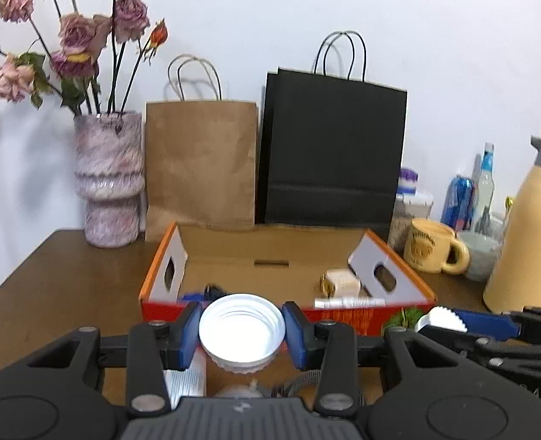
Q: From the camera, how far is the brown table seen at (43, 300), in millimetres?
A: Estimated at 350 mm.
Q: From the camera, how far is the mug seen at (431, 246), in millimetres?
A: Estimated at 548 mm.
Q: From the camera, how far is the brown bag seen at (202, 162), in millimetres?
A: Estimated at 558 mm.
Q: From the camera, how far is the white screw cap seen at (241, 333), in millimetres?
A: Estimated at 129 mm.
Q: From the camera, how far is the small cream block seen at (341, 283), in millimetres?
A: Estimated at 433 mm.
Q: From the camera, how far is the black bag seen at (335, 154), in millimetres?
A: Estimated at 546 mm.
